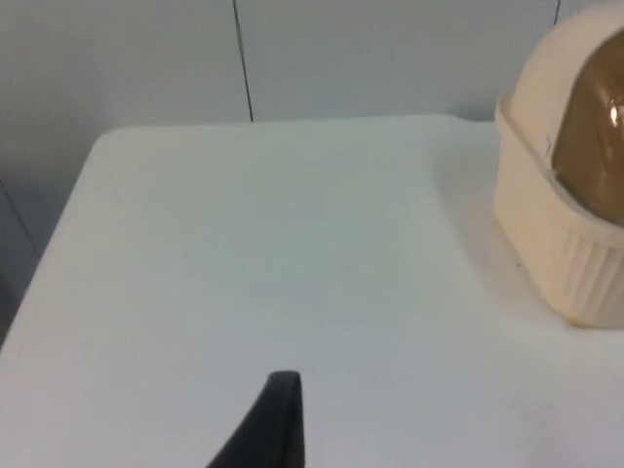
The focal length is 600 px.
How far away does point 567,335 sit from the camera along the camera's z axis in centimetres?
54.3

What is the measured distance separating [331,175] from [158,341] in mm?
311

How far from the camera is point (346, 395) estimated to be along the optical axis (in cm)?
50.0

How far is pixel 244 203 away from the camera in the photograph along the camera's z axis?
71.2 centimetres

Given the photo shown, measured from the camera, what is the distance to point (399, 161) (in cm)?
76.5

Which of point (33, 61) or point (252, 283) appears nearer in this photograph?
point (252, 283)

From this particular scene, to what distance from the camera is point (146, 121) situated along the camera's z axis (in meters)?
0.857

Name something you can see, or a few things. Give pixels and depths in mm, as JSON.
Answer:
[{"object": "box", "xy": [561, 245], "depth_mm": 519}]

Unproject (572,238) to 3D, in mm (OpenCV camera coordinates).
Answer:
(214, -5, 502)

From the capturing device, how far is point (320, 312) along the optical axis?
57.3 centimetres

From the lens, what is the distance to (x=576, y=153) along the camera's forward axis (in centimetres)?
49.9

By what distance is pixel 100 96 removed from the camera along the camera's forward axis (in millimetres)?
829

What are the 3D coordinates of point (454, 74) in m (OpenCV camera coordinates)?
(0.188, -0.231, 0.815)

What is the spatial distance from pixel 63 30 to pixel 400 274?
1.736ft

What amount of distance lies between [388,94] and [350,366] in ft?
1.471

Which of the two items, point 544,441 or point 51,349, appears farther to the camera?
point 51,349

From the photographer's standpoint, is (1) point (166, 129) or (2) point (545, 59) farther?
(1) point (166, 129)

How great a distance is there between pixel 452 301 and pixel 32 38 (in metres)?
0.619
